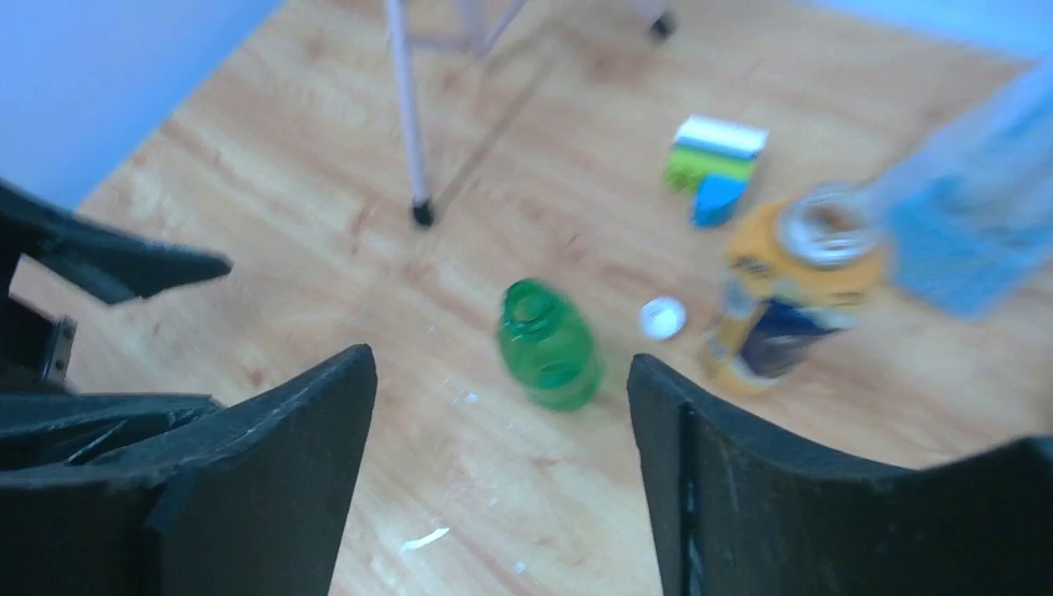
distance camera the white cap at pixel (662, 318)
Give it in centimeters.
41.0
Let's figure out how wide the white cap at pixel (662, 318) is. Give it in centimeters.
3.4
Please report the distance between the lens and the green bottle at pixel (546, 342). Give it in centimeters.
28.4
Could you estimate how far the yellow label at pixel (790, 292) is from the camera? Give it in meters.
0.242
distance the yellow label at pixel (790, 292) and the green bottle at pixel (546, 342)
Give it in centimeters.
12.0
